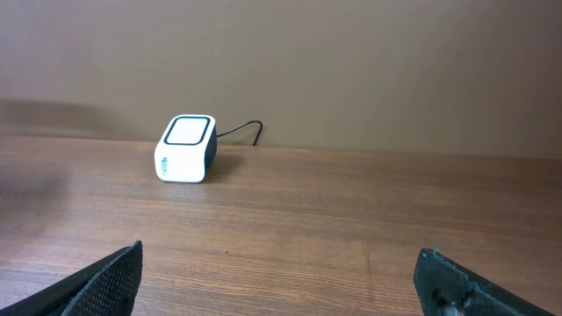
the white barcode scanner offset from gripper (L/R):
left: 15.9 cm
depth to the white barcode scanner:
48.4 cm
